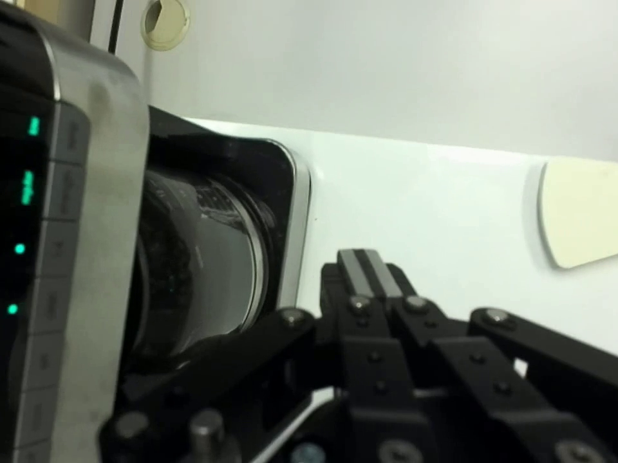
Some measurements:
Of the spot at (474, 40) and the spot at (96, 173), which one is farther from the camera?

The more distant is the spot at (474, 40).

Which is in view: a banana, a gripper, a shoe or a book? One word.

Gripper

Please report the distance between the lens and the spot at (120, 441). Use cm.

Roughly 7.8 centimeters.

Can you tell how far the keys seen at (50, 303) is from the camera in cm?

13.1 centimeters, roughly.

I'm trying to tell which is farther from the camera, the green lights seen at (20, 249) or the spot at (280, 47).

I think the spot at (280, 47).

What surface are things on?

A smooth white surface

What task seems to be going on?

The robot seems to be working at a coffee maker or similar appliance, but the exact task isn't clear.

